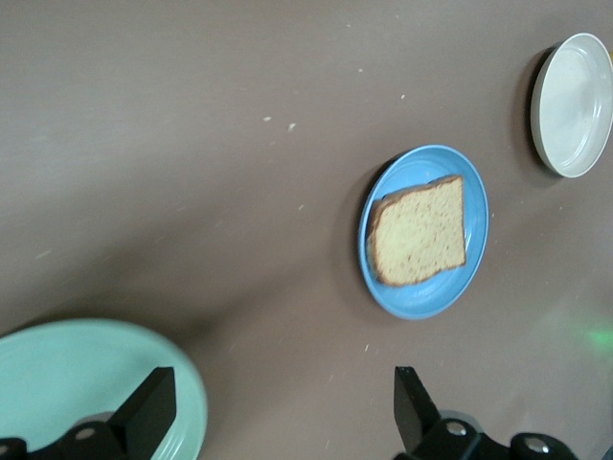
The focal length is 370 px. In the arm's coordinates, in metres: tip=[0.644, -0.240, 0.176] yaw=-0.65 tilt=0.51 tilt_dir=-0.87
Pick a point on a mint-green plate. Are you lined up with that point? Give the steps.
Mint-green plate: at (67, 371)
Where the gripper would land: (195, 269)
Error right in the image ≈ -0.103 m
Error up in the image ≈ -0.062 m
Image right, in the arm's axes = (cos(yaw), sin(yaw)) = (cos(-0.65), sin(-0.65)) = (0.796, -0.605)
Image up, in the arm's axes = (-sin(yaw), cos(yaw)) = (0.605, 0.796)
Move = error right × image right + error up × image up = -0.103 × (0.796, -0.605) + (-0.062) × (0.605, 0.796) = (-0.119, 0.013) m
Goal = tip + move = (0.644, -0.240) + (-0.119, 0.013) = (0.525, -0.227) m
Length of the move = √((-0.119)² + 0.013²) = 0.120 m
Lined up (within 0.02 m)? 0.120 ≥ 0.02, so no
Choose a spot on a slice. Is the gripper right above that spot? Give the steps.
Slice: at (416, 227)
Where the gripper would land: (195, 269)
Error right in the image ≈ 0.238 m
Error up in the image ≈ 0.018 m
Image right, in the arm's axes = (cos(yaw), sin(yaw)) = (cos(-0.65), sin(-0.65)) = (0.796, -0.605)
Image up, in the arm's axes = (-sin(yaw), cos(yaw)) = (0.605, 0.796)
Move = error right × image right + error up × image up = 0.238 × (0.796, -0.605) + 0.018 × (0.605, 0.796) = (0.200, -0.130) m
Goal = tip + move = (0.644, -0.240) + (0.200, -0.130) = (0.844, -0.370) m
Length of the move = √(0.200² + (-0.130)²) = 0.239 m
Lined up (within 0.02 m)? 0.239 ≥ 0.02, so no
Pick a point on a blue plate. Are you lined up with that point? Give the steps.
Blue plate: at (426, 163)
Where the gripper would land: (195, 269)
Error right in the image ≈ 0.270 m
Error up in the image ≈ 0.087 m
Image right, in the arm's axes = (cos(yaw), sin(yaw)) = (cos(-0.65), sin(-0.65)) = (0.796, -0.605)
Image up, in the arm's axes = (-sin(yaw), cos(yaw)) = (0.605, 0.796)
Move = error right × image right + error up × image up = 0.270 × (0.796, -0.605) + 0.087 × (0.605, 0.796) = (0.268, -0.094) m
Goal = tip + move = (0.644, -0.240) + (0.268, -0.094) = (0.912, -0.334) m
Length of the move = √(0.268² + (-0.094)²) = 0.284 m
Lined up (within 0.02 m)? 0.284 ≥ 0.02, so no
